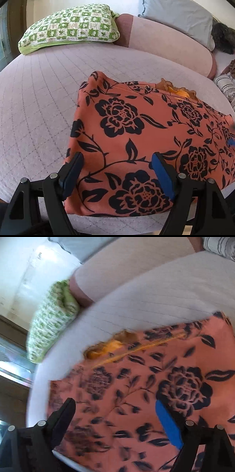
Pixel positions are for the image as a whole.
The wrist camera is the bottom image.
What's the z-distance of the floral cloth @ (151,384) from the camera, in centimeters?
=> 17.2
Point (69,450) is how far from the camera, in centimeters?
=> 19.4
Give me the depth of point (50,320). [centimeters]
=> 56.7
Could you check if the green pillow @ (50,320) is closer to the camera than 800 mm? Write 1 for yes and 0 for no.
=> 1
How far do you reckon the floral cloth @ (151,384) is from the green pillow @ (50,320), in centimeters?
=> 62.0
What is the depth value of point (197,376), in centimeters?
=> 13.2
